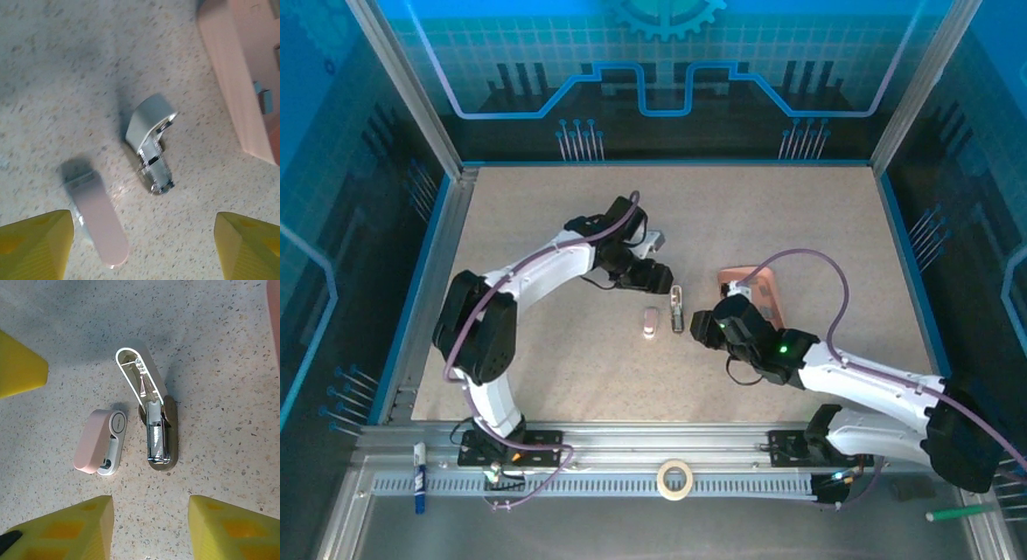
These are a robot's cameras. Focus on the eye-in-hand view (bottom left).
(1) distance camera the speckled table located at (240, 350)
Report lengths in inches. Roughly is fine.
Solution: 8
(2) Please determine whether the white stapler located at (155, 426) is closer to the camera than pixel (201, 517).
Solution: no
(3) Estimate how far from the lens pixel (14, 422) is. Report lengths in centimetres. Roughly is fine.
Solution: 35
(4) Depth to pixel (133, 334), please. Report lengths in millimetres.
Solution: 263
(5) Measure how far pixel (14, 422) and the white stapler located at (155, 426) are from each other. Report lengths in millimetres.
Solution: 259
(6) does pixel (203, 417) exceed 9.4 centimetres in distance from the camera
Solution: yes
